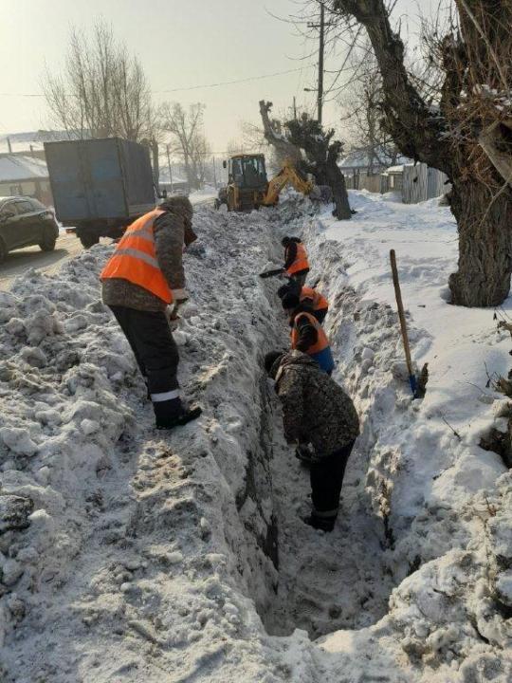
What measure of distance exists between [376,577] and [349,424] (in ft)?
3.67

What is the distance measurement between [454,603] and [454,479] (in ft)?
3.07

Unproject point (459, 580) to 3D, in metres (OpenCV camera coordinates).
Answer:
(1.05, 1.23, 2.50)

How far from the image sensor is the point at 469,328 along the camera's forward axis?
466cm

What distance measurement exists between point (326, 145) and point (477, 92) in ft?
52.5

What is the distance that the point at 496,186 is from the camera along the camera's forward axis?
481 centimetres

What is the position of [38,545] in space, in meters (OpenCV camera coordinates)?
(-1.06, 1.00, 2.36)

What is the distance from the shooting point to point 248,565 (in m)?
3.11

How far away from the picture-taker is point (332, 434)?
3.75m

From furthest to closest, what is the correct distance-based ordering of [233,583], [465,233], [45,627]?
1. [465,233]
2. [233,583]
3. [45,627]

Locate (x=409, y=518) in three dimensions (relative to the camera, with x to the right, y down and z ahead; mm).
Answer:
(1069, 1235, 3379)

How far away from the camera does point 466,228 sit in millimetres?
5316

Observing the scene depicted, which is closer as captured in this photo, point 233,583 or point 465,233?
point 233,583

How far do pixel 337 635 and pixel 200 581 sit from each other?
0.86 metres

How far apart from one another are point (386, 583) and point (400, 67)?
16.6 ft

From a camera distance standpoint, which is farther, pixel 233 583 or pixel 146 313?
pixel 146 313

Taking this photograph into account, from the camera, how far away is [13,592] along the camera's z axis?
2.18 metres

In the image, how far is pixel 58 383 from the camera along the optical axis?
3803 mm

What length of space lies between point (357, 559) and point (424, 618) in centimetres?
143

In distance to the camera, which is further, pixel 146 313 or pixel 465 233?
pixel 465 233

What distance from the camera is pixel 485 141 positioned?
2863mm

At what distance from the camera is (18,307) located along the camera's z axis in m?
4.72

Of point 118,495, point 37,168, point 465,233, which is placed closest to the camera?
point 118,495
